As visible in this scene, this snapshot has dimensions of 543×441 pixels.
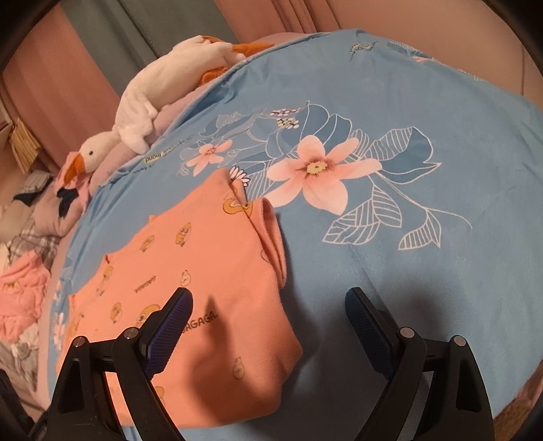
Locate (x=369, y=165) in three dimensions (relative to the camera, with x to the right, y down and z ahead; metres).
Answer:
(0.084, -0.058, 0.159)

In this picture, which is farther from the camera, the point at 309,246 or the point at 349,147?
the point at 349,147

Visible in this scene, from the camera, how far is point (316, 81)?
32.6cm

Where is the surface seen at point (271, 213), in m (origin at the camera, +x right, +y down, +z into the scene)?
(0.000, -0.014, 0.152)

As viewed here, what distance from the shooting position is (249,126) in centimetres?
30.5

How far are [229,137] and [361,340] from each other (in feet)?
1.074

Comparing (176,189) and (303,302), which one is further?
(176,189)

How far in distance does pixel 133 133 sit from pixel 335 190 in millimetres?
625

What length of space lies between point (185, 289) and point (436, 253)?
0.153m

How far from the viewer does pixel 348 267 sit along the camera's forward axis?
0.123 meters

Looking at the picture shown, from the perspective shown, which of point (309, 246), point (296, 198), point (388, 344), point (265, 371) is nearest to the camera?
point (388, 344)

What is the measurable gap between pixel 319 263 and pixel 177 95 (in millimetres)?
702

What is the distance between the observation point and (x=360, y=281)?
0.115m

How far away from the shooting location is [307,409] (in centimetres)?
8.3

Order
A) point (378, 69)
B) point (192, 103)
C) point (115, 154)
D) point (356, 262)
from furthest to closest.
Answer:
point (115, 154), point (192, 103), point (378, 69), point (356, 262)

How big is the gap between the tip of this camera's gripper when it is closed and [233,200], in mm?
75

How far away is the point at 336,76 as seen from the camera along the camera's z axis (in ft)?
1.027

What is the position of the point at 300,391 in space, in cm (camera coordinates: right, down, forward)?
(1.6, 8.7, 9.1)

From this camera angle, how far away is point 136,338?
0.208 feet

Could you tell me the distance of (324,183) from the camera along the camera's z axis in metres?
0.170

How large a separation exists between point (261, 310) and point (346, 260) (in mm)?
62

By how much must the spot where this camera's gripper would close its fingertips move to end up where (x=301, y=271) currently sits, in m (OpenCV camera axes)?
(0.019, -0.011, 0.007)

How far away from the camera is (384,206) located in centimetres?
13.4

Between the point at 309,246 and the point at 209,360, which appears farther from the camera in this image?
the point at 309,246

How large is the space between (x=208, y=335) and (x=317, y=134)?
22.1 centimetres

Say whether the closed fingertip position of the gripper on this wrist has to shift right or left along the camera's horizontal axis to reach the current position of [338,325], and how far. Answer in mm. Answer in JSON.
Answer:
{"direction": "right", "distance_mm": 37}

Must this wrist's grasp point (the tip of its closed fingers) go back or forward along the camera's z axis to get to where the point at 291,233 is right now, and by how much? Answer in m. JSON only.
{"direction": "forward", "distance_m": 0.028}
